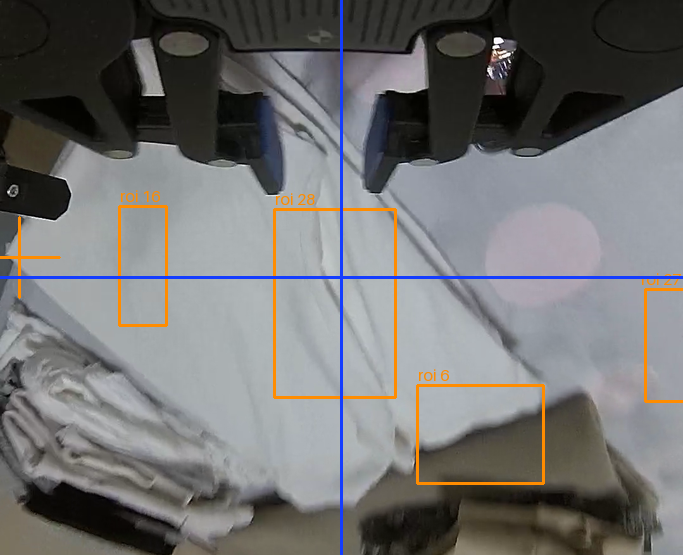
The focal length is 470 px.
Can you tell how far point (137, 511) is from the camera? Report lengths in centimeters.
38.9

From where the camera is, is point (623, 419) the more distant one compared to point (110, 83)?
Yes

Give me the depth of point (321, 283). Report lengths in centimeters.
24.5

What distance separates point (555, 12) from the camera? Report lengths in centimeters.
5.2

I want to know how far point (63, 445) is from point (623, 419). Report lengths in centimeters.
50.6

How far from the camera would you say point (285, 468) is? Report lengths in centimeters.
36.0

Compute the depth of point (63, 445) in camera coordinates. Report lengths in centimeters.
37.4

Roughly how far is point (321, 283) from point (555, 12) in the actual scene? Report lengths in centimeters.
20.1

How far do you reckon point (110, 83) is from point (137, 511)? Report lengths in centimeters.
44.1

